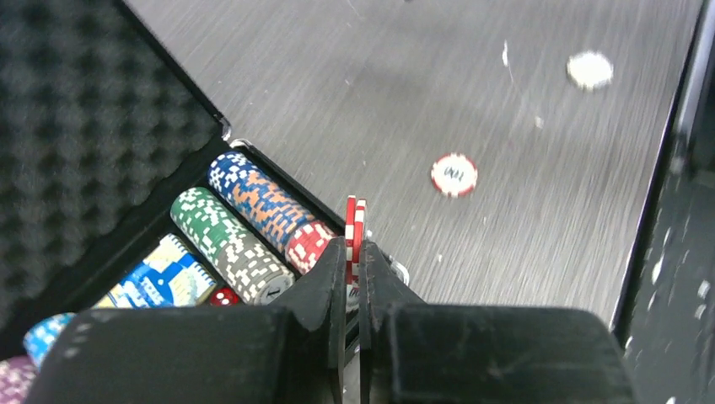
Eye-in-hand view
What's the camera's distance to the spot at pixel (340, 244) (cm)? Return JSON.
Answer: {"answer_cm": 13.1}
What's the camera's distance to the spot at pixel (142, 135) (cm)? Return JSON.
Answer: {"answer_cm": 29.2}
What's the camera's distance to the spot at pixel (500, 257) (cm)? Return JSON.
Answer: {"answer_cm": 28.9}
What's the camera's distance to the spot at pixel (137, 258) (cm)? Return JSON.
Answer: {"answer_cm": 31.0}
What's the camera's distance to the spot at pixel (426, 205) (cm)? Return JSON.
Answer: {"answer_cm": 31.7}
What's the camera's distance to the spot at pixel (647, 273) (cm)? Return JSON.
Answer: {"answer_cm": 26.6}
